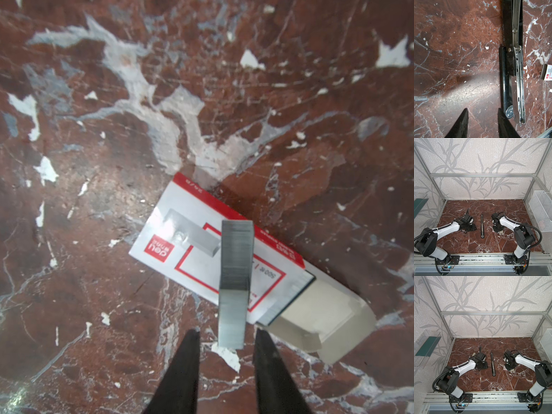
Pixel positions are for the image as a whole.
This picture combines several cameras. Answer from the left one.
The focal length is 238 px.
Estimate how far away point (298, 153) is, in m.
0.097
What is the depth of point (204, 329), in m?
0.136
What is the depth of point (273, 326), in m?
0.130
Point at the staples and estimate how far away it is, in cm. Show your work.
Pixel: (233, 281)
Endpoints: (232, 350), (238, 220)
Size in the image = √((238 − 232)² + (350 − 220)²) = 130 px
Real size ≈ 5.6 cm
Distance = focal length × real size / size in the image = 238 × 5.6 / 130 = 10.3 cm
